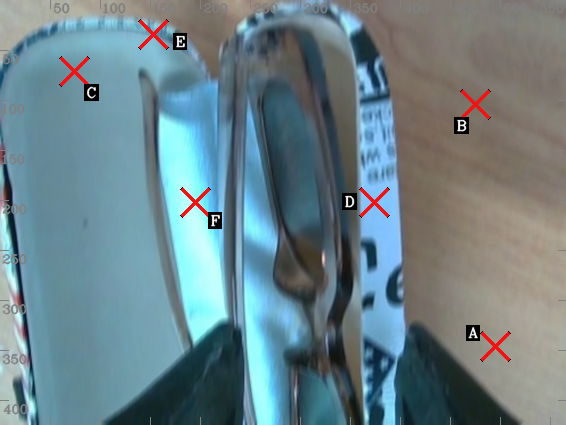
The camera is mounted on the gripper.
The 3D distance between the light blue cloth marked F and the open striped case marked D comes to 5.5 centimeters.
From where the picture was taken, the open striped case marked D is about 9.0 centimeters away.
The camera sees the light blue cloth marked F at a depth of 12.4 centimeters.
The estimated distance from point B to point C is 10.3 centimeters.
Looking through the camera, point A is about 13.5 centimeters away.
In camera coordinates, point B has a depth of 11.9 centimeters.
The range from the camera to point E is 11.4 centimeters.
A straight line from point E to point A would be 13.3 centimeters long.
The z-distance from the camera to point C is 10.7 centimeters.
